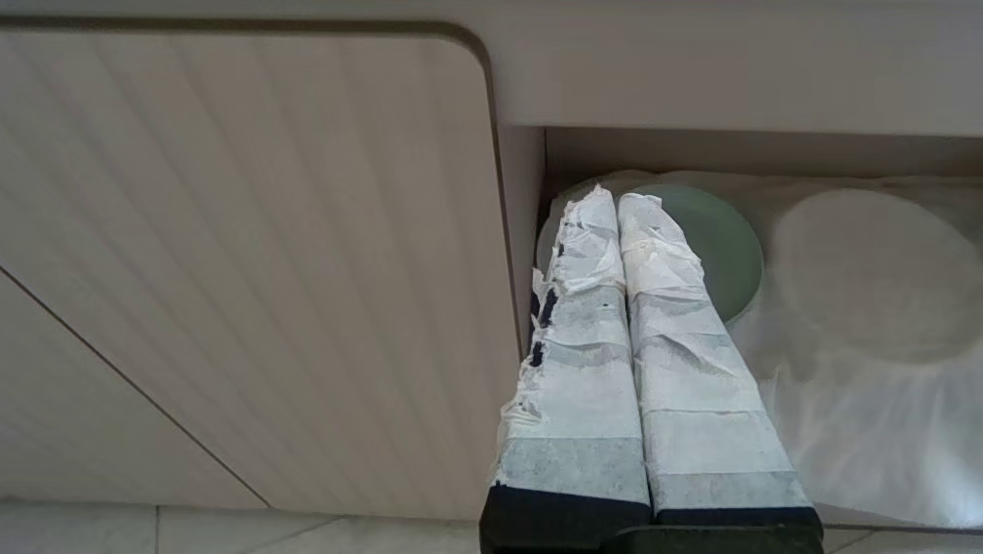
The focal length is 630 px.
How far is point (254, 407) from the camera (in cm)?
63.1
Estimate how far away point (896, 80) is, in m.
0.317
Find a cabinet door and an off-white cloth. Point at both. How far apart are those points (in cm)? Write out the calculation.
Cabinet door: pixel (212, 265), depth: about 45.2 cm
Off-white cloth: pixel (913, 382), depth: about 61.3 cm
Offset in the image plane: about 60.6 cm
Depth offset = 61.3 - 45.2 = 16.1 cm
Total distance = sqrt(offset in the image plane^2 + depth offset^2) = sqrt(60.6^2 + 16.1^2) = 62.7 cm
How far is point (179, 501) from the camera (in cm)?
90.4
